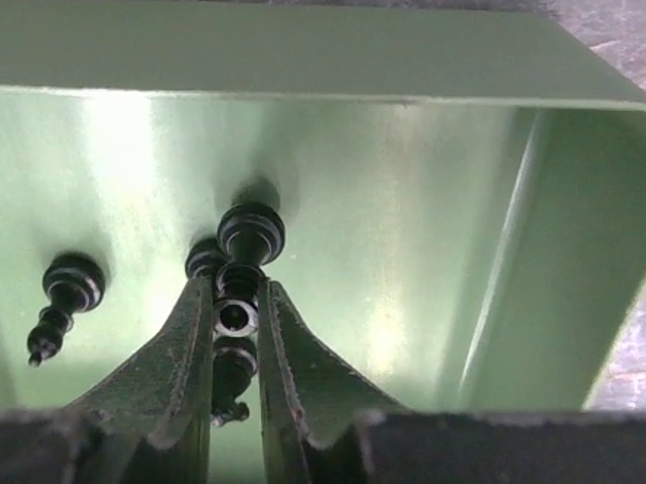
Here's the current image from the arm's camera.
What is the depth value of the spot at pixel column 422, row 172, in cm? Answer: about 17.5 centimeters
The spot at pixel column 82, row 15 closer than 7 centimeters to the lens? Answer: no
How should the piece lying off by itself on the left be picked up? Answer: Gently, around its narrow middle.
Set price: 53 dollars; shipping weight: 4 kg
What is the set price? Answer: The set price is 53 dollars.
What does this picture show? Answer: A gripper reaches into a green container where several black pieces that look like chess pieces are lying.
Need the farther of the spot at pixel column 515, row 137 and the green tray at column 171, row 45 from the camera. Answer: the spot at pixel column 515, row 137
